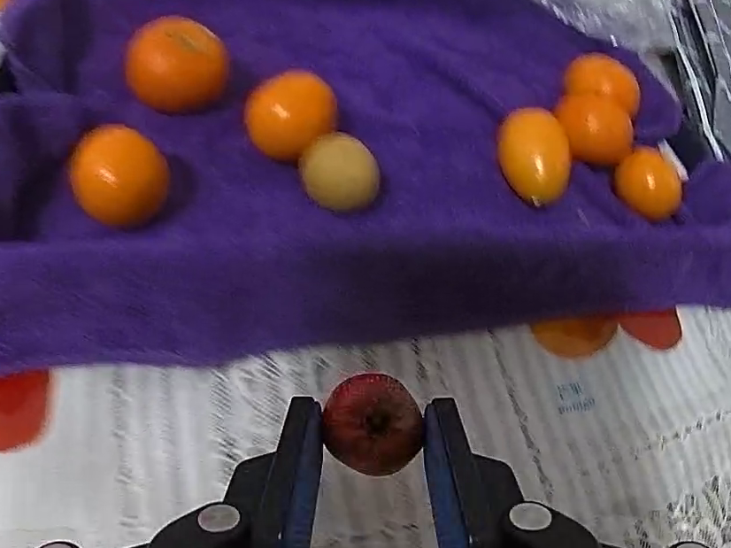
Q1. Splitting the image down the middle, would the right piece hold less or more of the larger orange @ 175,62 than the left piece? Answer in JSON.
A1. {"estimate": "less"}

Q2. If two balls were rolled at equal speed straight from the camera, one to the larger orange @ 175,62 and one to the small red fruit @ 372,421, which object would be hit later, the small red fruit @ 372,421 or the larger orange @ 175,62? Answer in JSON.
A2. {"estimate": "the larger orange"}

Q3. Would the small red fruit @ 372,421 need a longer hook than the larger orange @ 175,62 to pull it in to the camera? Answer in JSON.
A3. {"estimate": "no"}

Q4. If image x increased to the left instead, would the x of the larger orange @ 175,62 minus the x of the tan round fruit @ 337,166 be negative or positive? Answer in JSON.
A4. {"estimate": "positive"}

Q5. If the photo were a map with north at the top, would the tan round fruit @ 337,166 be north of the larger orange @ 175,62? Answer in JSON.
A5. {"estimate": "no"}

